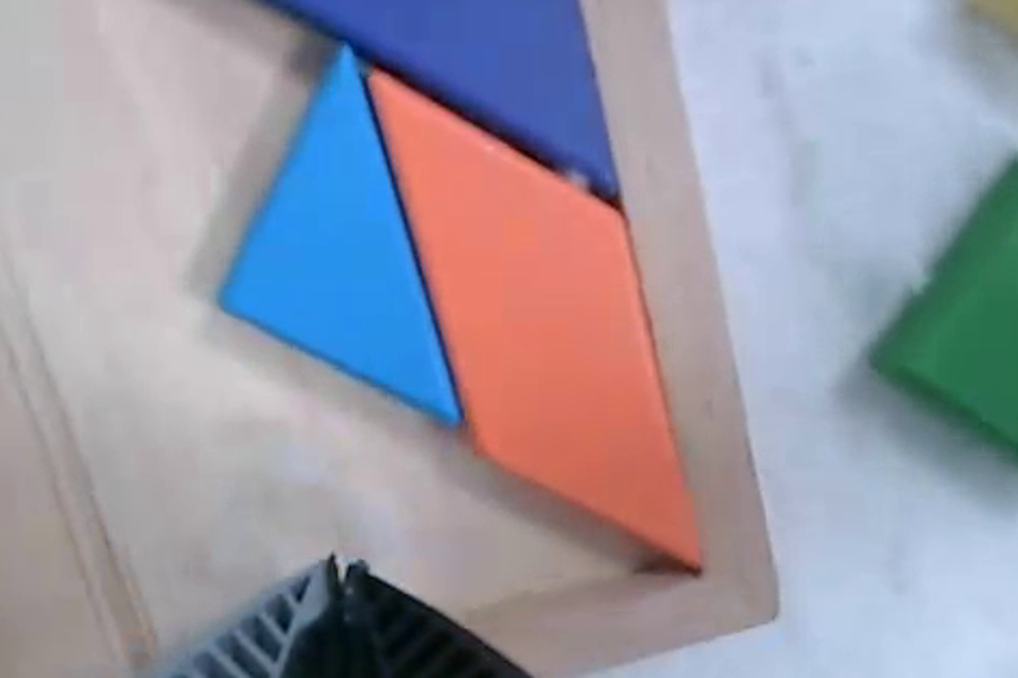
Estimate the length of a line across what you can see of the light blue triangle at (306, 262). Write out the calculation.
Actual span: about 2.2 cm
Edge pixels: (223, 287), (407, 234)
Span in the image = sqrt((407 - 223)^2 + (287 - 234)^2) = 191 px
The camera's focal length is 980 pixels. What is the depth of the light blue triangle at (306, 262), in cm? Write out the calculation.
Depth = focal length * actual span / span in the image = 980 * 2.2 / 191 = 11.3 cm
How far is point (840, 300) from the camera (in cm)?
11.7
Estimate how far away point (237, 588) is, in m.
0.129
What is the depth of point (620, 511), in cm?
12.1
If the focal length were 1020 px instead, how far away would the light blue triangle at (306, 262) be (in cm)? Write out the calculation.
Depth = focal length * actual span / span in the image = 1020 * 2.2 / 191 = 11.7 cm
